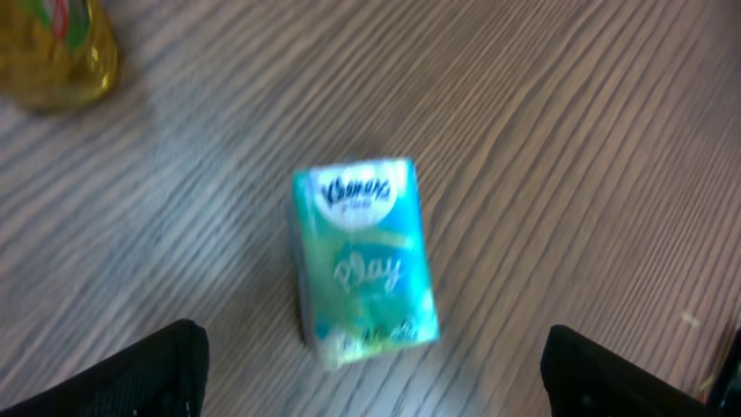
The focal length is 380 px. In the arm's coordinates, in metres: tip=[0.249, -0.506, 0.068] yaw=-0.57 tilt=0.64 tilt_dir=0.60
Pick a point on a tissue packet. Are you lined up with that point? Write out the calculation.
Tissue packet: at (365, 261)
Where the gripper would land if it went straight down: (338, 318)
Offset right in the picture: about 0.010 m
Offset up in the picture: about 0.020 m
Picture right, in the arm's axes = (cos(yaw), sin(yaw)) = (cos(-0.57), sin(-0.57)) = (0.842, -0.540)
Picture up, in the arm's axes = (-sin(yaw), cos(yaw)) = (0.540, 0.842)
Move = offset right * picture right + offset up * picture up = 0.010 * (0.842, -0.540) + 0.020 * (0.540, 0.842) = (0.019, 0.011) m
Goal = tip + move = (0.249, -0.506) + (0.019, 0.011) = (0.268, -0.495) m
Length of the move = sqrt(0.019^2 + 0.011^2) = 0.022 m
Lined up (within 0.02 m)? 0.022 >= 0.02, so no
